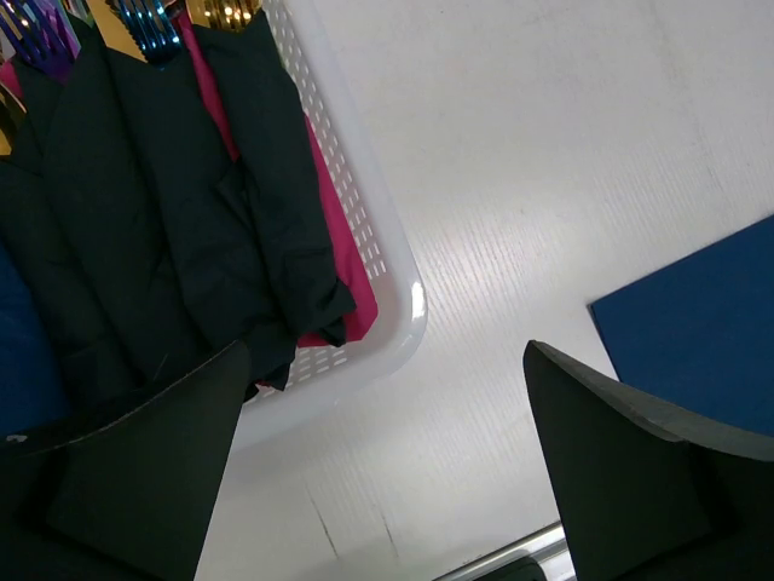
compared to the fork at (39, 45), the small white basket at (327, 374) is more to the right in this shot.
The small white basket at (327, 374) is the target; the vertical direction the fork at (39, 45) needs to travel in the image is down.
